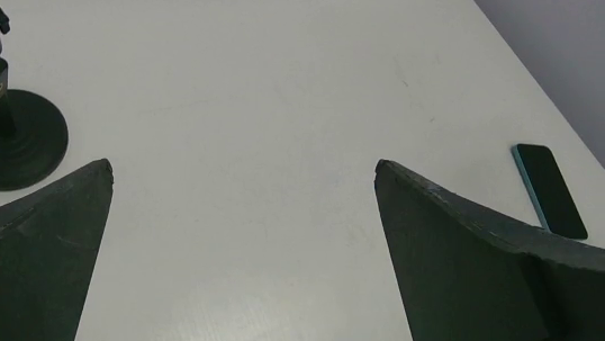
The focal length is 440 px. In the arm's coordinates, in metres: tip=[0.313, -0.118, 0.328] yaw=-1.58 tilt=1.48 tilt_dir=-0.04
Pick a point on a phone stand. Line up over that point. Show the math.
Phone stand: at (6, 136)
Going straight down, the gripper lands at: (143, 322)
Offset right in the image ~ -0.157 m
Offset up in the image ~ 0.160 m
Image right, in the arm's axes = (cos(yaw), sin(yaw)) = (cos(-1.58), sin(-1.58)) = (-0.009, -1.000)
Image up, in the arm's axes = (-sin(yaw), cos(yaw)) = (1.000, -0.009)
Move = offset right * image right + offset up * image up = -0.157 * (-0.009, -1.000) + 0.160 * (1.000, -0.009) = (0.161, 0.156) m
New position = tip + move = (0.313, -0.118) + (0.161, 0.156) = (0.474, 0.038) m
Distance to move = sqrt(0.161**2 + 0.156**2) = 0.224 m
Lined up already (within 0.02 m)? 0.224 >= 0.02, so no
